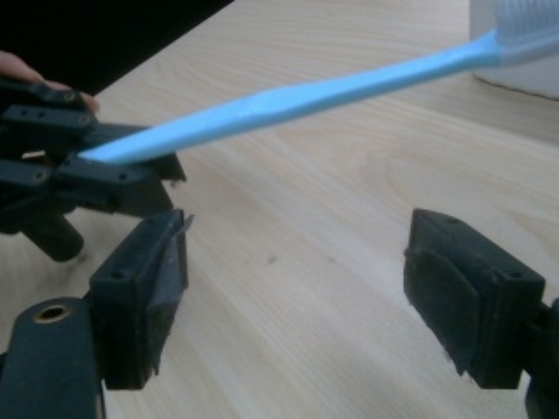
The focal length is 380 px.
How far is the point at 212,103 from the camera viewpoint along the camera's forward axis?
0.34 meters

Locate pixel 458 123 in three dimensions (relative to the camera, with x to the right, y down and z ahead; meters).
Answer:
(0.105, -0.051, 0.228)

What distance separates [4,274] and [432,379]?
298 mm

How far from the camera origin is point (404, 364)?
152 mm

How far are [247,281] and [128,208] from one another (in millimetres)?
78

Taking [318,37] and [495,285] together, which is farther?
[318,37]

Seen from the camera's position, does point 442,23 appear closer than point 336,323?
No

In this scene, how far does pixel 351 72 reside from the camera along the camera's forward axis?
0.982 ft

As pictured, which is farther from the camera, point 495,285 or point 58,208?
point 58,208

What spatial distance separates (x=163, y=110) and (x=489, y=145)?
11.14 inches

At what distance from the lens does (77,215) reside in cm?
29.3

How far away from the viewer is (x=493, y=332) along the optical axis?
0.210 feet

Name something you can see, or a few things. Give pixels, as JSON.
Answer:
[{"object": "brush", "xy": [313, 100]}]

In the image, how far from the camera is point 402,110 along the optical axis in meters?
0.25

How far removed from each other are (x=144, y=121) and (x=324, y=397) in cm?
30.5

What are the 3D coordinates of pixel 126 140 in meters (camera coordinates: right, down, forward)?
(-0.058, -0.026, 0.142)

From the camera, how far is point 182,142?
0.13 m

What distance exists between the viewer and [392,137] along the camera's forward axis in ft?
0.78
